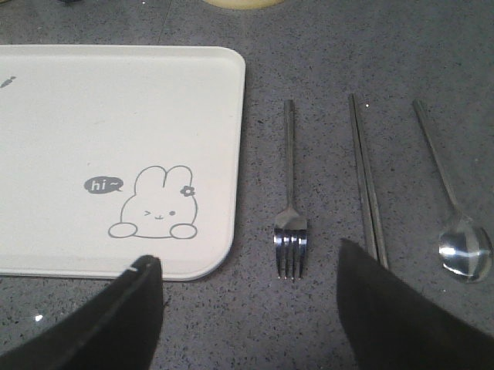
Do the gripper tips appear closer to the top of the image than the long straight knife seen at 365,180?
No
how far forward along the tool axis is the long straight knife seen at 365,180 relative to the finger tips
Around 19.3cm
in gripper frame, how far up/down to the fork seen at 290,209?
5.7cm down
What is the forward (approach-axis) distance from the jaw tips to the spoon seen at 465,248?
Around 14.1cm
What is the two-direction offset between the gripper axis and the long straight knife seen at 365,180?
9.4cm to the right and 4.2cm down
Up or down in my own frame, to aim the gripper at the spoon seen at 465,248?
Down
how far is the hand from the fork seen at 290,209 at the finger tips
Around 18.3cm
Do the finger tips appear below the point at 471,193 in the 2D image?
Yes
